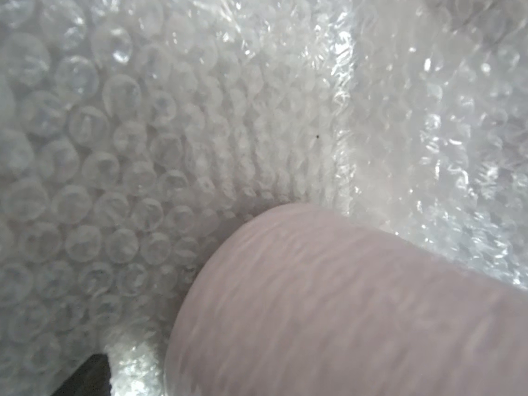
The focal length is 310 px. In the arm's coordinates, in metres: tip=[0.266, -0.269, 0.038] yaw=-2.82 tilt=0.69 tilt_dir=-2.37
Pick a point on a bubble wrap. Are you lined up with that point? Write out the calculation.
Bubble wrap: at (63, 89)
Going straight down, the gripper lands at: (191, 330)
Gap right in the picture ≈ -0.034 m
Gap up in the picture ≈ 0.077 m
Picture right, in the arm's axes = (cos(yaw), sin(yaw)) = (cos(-2.82), sin(-2.82)) = (-0.949, -0.316)
Picture up, in the arm's axes = (-sin(yaw), cos(yaw)) = (0.316, -0.949)
Move = gap right * picture right + gap up * picture up = -0.034 * (-0.949, -0.316) + 0.077 * (0.316, -0.949) = (0.057, -0.062) m
Target = tip + move = (0.266, -0.269) + (0.057, -0.062) = (0.323, -0.331) m
Distance to move = sqrt(0.057^2 + (-0.062)^2) = 0.084 m
Lined up (within 0.02 m)? 0.084 >= 0.02, so no
